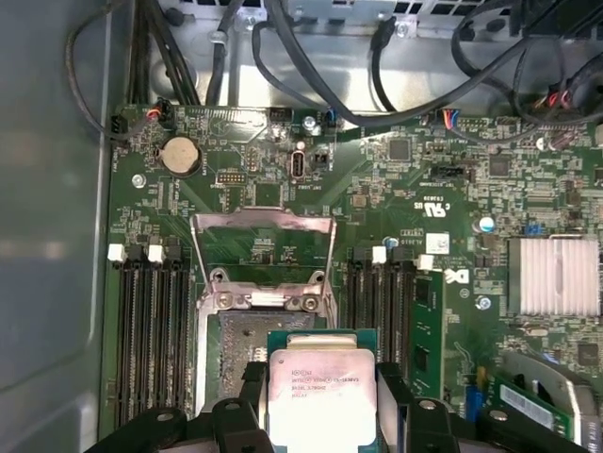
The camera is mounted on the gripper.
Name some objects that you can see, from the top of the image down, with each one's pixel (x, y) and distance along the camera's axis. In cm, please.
1. black cable: [258, 27]; 21.6 cm
2. black cable: [283, 27]; 14.9 cm
3. black cable: [381, 39]; 22.2 cm
4. black cable: [459, 56]; 20.3 cm
5. black cable: [172, 73]; 22.1 cm
6. black cable: [184, 76]; 22.2 cm
7. black cable: [213, 92]; 22.4 cm
8. green expansion card: [460, 255]; 21.0 cm
9. black memory slot: [354, 268]; 20.5 cm
10. black memory slot: [408, 269]; 20.1 cm
11. black memory slot: [394, 273]; 20.3 cm
12. black memory slot: [126, 275]; 20.2 cm
13. silver heatsink: [547, 276]; 20.2 cm
14. black memory slot: [181, 295]; 20.4 cm
15. black memory slot: [145, 320]; 20.2 cm
16. black memory slot: [162, 320]; 20.3 cm
17. black memory slot: [138, 340]; 20.2 cm
18. metal CPU socket: [325, 399]; 15.0 cm

